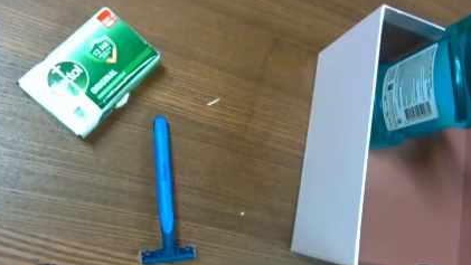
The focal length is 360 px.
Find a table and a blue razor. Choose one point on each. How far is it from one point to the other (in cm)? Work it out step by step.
Table: pixel (11, 221), depth ≈ 25.6 cm
Blue razor: pixel (167, 195), depth ≈ 27.7 cm
Gap in the image plane ≈ 10.8 cm
Depth gap = 27.7 - 25.6 = 2.1 cm
Distance = √(gap in the image plane² + depth gap²) = √(10.8² + 2.1²) = 11.0 cm
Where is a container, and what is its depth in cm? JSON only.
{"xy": [327, 166], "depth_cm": 28.6}
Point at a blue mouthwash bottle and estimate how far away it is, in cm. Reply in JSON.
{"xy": [437, 81], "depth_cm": 26.1}
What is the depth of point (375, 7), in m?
0.382
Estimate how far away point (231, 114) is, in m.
0.316
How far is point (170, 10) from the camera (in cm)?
31.4
